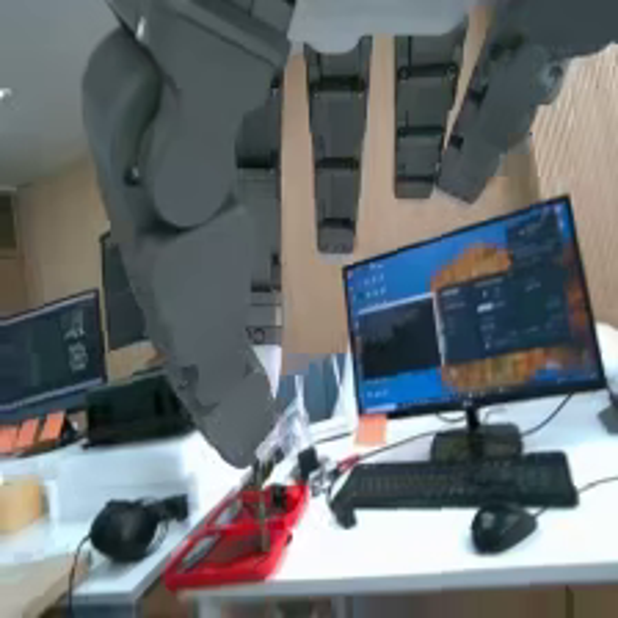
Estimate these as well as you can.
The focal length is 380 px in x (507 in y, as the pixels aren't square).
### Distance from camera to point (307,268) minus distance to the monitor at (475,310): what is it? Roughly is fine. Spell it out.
One thousand eight hundred sixty-two millimetres

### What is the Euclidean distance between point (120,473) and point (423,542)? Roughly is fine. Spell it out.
Eight hundred five millimetres

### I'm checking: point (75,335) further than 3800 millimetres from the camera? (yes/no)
No

